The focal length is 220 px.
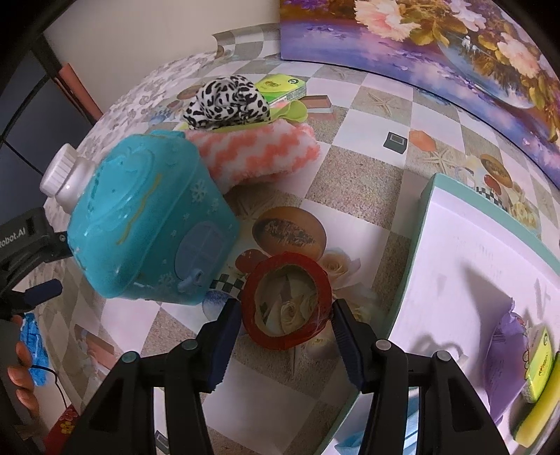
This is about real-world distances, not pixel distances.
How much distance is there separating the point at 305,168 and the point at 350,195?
0.140 feet

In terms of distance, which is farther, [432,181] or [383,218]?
[383,218]

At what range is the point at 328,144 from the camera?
0.170 metres

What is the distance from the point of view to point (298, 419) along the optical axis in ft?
0.345

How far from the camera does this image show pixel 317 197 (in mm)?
154

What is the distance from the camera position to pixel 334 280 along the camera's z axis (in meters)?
0.133

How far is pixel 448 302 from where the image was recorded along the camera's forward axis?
0.362 feet

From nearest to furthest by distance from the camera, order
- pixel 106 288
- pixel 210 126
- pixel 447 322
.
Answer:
1. pixel 106 288
2. pixel 447 322
3. pixel 210 126

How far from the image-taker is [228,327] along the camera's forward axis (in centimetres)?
9.0

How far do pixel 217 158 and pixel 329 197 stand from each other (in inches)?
3.26

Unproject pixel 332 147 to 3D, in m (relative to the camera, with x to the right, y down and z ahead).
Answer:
(0.042, -0.085, 0.168)

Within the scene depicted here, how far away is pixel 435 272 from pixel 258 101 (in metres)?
0.161

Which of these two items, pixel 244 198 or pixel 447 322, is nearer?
pixel 447 322

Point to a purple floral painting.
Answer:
(438, 53)

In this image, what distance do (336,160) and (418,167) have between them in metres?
0.074

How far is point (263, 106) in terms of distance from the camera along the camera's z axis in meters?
0.115

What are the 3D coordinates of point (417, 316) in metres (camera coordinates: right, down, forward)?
(0.085, 0.044, 0.113)

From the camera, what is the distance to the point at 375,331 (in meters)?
0.117
